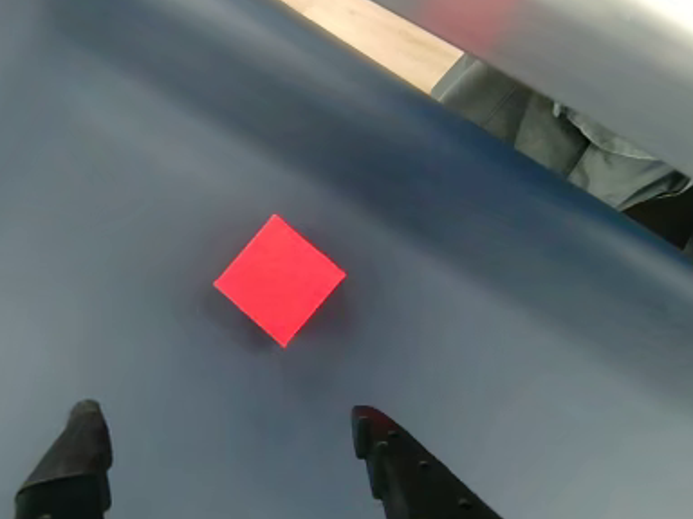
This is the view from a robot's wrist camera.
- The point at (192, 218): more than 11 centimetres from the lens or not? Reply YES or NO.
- YES
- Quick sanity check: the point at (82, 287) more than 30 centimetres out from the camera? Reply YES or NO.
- NO
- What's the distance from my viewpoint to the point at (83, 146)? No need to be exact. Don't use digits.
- fifteen centimetres
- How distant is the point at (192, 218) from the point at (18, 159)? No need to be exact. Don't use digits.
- seven centimetres
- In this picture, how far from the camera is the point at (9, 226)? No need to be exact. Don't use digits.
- fifteen centimetres
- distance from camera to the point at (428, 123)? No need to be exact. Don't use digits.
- seventeen centimetres
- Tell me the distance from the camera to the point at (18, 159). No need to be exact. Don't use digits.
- fifteen centimetres
